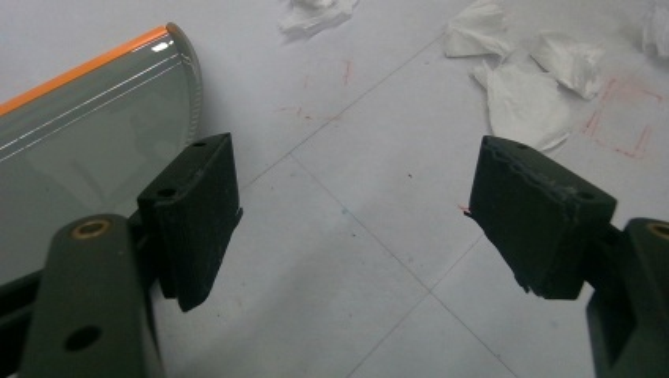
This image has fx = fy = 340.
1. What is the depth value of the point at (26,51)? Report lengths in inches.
From the lens, the point at (26,51) is about 8.7 in away.
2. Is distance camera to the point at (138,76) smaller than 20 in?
Yep.
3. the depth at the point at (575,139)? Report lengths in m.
The z-distance from the camera to the point at (575,139) is 0.167 m.
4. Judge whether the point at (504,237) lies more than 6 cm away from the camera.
Yep.
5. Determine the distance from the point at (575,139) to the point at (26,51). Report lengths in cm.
The 3D distance between the point at (575,139) and the point at (26,51) comes to 32.9 cm.
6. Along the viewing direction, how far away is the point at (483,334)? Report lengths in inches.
The range from the camera to the point at (483,334) is 5.2 in.
